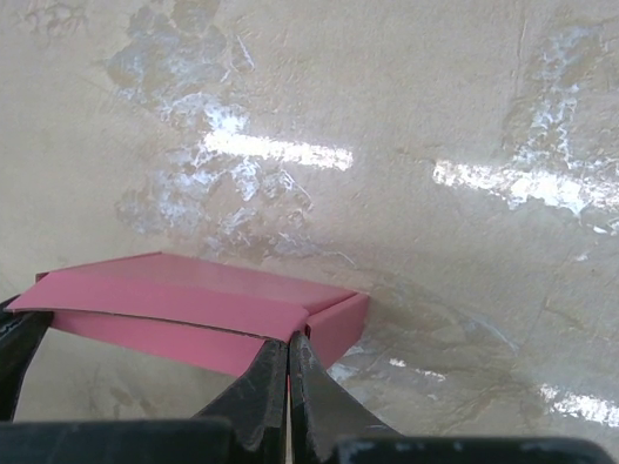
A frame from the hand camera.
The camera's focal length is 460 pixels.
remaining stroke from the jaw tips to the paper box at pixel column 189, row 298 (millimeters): 28
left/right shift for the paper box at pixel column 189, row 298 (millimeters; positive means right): -38
